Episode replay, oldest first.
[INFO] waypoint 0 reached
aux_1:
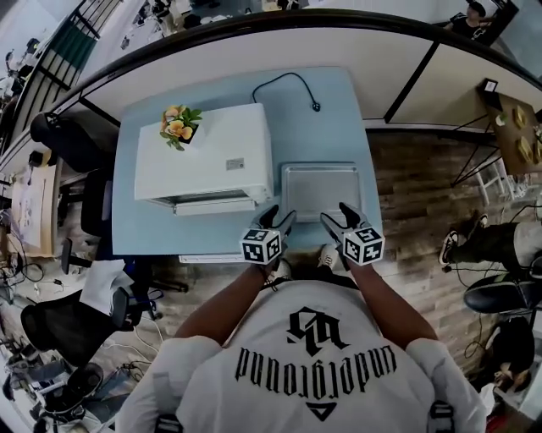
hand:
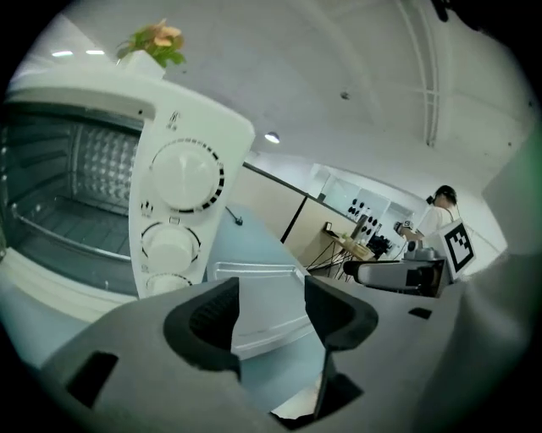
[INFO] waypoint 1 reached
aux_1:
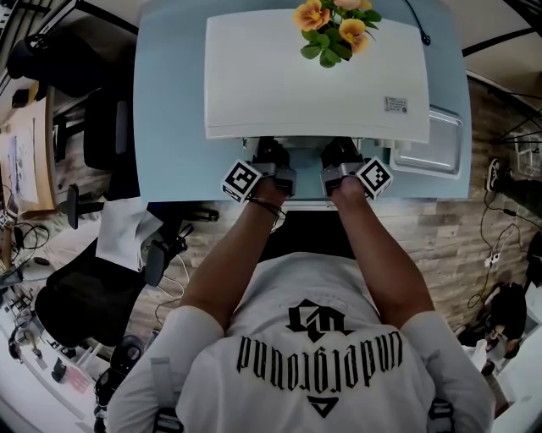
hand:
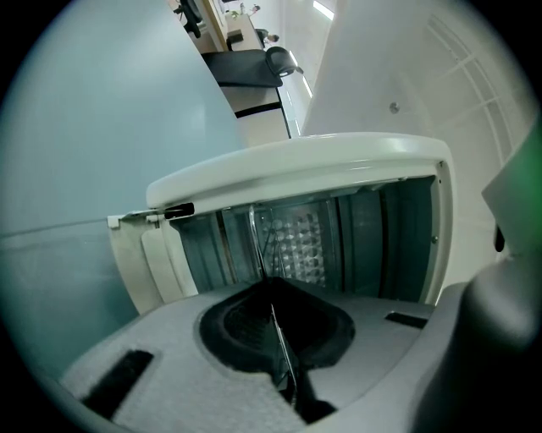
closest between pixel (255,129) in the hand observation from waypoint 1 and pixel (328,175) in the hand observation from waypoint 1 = pixel (328,175) in the hand observation from waypoint 1
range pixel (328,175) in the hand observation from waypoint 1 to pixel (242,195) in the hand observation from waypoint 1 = 5 centimetres
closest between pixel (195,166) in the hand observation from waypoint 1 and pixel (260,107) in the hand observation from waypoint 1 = pixel (195,166) in the hand observation from waypoint 1
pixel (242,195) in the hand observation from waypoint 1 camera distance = 7 centimetres
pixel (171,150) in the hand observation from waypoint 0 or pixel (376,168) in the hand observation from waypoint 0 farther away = pixel (376,168) in the hand observation from waypoint 0
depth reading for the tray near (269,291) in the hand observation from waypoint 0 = 29 centimetres
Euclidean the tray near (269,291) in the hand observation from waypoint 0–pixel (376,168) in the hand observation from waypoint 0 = 328 centimetres
